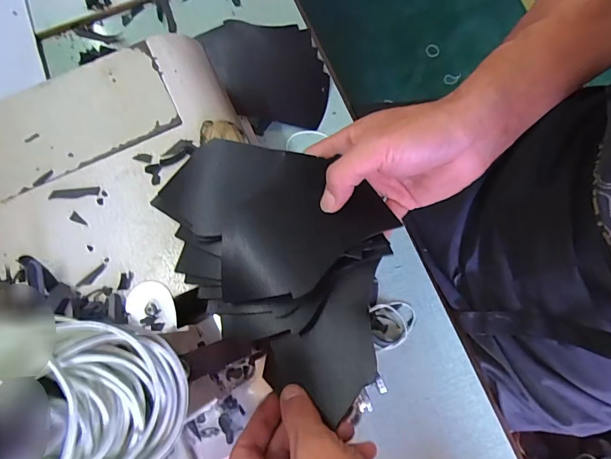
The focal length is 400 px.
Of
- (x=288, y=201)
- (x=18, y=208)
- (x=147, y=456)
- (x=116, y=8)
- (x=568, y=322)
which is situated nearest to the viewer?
(x=147, y=456)

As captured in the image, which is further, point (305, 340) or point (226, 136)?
point (226, 136)

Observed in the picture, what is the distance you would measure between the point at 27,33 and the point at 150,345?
596 millimetres

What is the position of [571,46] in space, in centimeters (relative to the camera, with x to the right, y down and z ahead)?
(18.4, -12.7, 27.6)

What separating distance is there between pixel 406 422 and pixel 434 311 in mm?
118

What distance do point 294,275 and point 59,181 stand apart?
212 mm

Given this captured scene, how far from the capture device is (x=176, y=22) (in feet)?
1.810

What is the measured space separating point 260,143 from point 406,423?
0.357 meters

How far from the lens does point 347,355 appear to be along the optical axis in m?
0.279

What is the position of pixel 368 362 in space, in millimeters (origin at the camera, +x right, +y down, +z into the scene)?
(44, 92, 274)

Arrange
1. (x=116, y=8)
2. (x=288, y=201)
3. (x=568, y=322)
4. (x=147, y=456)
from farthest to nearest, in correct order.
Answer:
1. (x=116, y=8)
2. (x=568, y=322)
3. (x=288, y=201)
4. (x=147, y=456)

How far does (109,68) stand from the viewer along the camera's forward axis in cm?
35.2

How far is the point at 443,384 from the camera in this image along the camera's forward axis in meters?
0.420

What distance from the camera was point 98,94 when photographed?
0.345 m

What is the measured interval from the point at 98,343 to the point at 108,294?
20.1cm

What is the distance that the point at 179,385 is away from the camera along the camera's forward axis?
0.467ft

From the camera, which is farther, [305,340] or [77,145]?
[77,145]

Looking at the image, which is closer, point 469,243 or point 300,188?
point 300,188

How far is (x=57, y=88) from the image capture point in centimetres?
34.8

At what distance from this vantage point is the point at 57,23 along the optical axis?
0.548 metres

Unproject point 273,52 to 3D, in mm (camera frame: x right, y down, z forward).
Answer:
(-40, -221, 495)

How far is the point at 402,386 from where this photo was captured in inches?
16.46

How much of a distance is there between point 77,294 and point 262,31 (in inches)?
15.35
